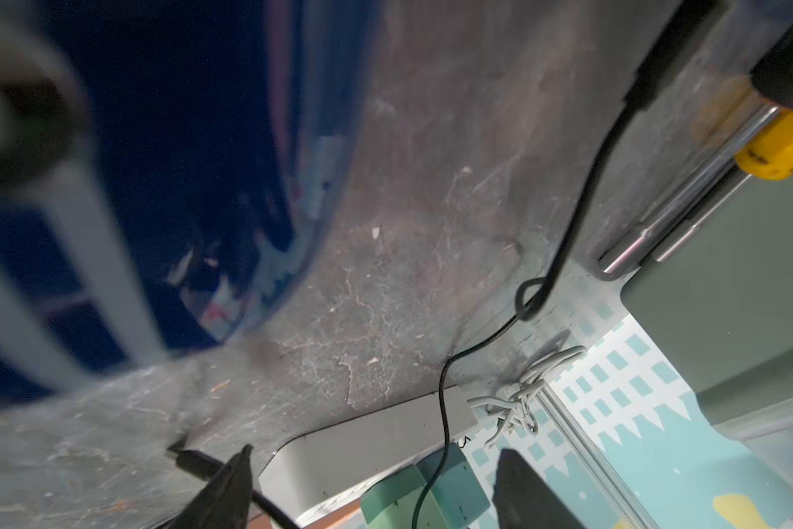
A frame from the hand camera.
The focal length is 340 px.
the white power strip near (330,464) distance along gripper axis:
0.053 m
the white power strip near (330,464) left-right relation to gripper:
Left
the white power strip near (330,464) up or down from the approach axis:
Down
